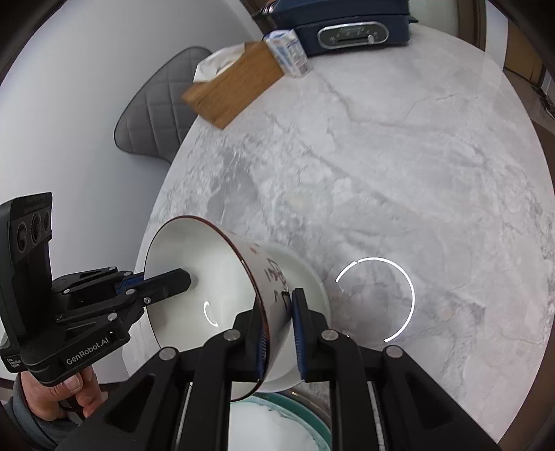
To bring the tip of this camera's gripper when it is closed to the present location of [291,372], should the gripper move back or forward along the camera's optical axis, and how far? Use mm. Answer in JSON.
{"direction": "forward", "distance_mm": 41}

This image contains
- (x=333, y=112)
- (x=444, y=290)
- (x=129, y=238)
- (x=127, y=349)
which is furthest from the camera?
(x=129, y=238)

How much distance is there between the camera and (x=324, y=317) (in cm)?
9.5

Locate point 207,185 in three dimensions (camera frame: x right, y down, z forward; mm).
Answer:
(-127, -98, 360)

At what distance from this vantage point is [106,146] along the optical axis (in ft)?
1.80

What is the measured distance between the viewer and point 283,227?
276 mm

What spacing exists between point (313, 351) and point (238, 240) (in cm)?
6.5

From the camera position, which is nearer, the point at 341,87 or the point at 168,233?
the point at 168,233

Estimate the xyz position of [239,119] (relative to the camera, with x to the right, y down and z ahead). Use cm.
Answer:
(-7.8, -24.4, 37.6)

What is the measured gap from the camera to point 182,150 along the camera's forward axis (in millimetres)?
434

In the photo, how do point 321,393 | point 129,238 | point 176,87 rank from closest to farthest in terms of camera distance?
point 321,393 → point 176,87 → point 129,238

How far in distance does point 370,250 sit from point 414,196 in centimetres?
8.8

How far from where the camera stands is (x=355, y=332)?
0.684 ft

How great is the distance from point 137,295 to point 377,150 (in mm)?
306

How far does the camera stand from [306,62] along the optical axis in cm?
31.5

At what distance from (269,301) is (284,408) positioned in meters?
0.19

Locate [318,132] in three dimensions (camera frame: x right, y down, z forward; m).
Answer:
(0.061, -0.165, 0.291)

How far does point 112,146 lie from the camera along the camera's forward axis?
0.57m

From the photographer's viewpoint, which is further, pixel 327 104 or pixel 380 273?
pixel 327 104

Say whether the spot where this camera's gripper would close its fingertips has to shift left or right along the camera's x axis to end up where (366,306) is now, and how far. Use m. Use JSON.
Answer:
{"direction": "right", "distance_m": 0.096}

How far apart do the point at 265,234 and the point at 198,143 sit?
0.29 meters

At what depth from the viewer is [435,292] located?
181mm

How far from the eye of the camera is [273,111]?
1.124 ft

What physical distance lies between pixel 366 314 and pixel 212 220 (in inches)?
10.30

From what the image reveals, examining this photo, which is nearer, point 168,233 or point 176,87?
point 168,233

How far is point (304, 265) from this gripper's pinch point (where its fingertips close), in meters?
0.06

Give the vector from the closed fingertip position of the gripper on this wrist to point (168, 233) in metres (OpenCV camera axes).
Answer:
(-0.083, -0.042, 0.014)
